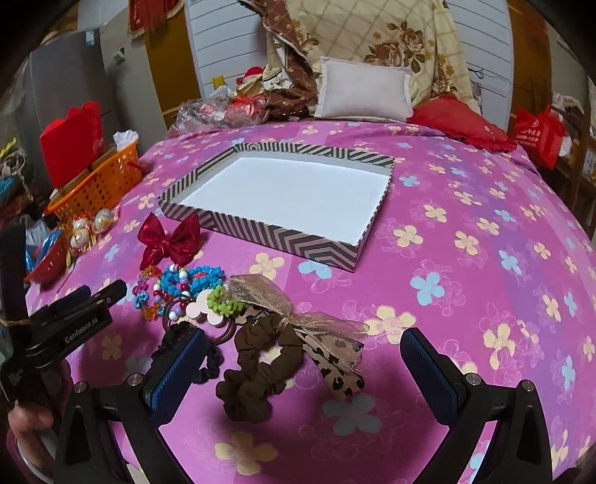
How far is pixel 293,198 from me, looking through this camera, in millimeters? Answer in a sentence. The distance between the lens and pixel 293,198 is 324mm.
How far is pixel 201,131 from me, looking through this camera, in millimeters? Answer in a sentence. The distance between the lens and pixel 201,131 is 738mm.
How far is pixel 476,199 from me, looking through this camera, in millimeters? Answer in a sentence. The distance between the lens and pixel 476,199 is 299mm.
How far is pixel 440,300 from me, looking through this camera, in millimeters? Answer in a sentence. The distance between the lens and pixel 440,300 is 190mm.
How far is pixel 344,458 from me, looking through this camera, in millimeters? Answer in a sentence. The distance between the lens and pixel 344,458 is 115mm.
